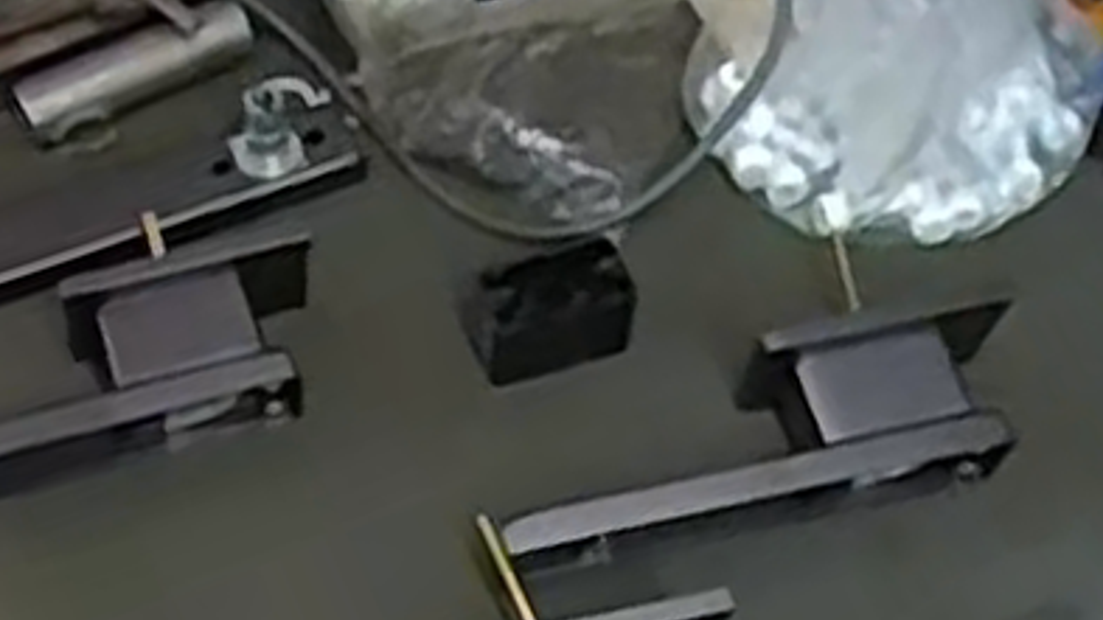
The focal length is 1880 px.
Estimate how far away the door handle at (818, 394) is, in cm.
61.4
